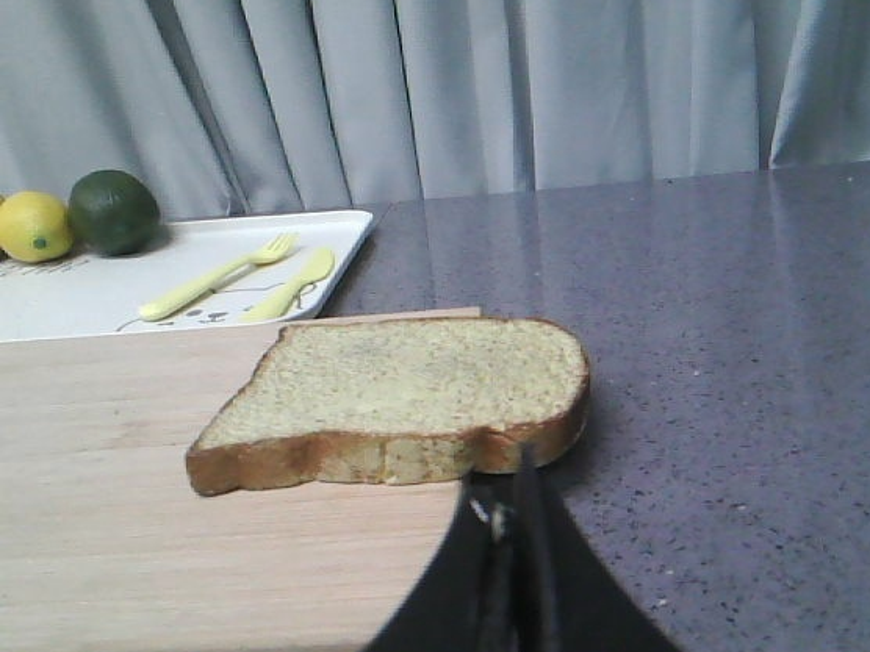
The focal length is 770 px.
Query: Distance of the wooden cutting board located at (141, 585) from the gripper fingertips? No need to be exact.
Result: 17 centimetres
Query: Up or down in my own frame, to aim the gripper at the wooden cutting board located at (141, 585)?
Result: down
